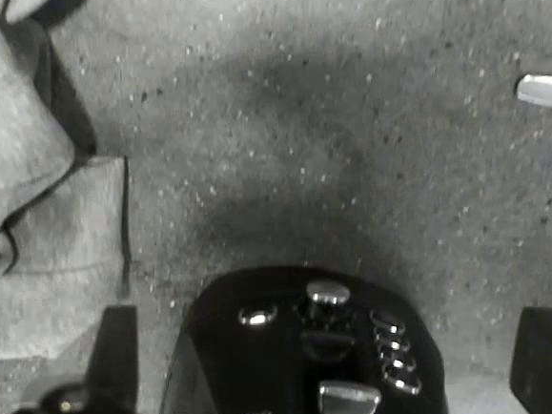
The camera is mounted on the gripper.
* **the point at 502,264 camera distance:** 44.8 cm.
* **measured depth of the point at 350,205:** 43.0 cm.
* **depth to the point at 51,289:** 39.0 cm.
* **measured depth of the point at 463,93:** 40.6 cm.
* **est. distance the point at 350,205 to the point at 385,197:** 2.1 cm.
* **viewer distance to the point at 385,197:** 42.9 cm.
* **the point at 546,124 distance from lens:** 41.4 cm.
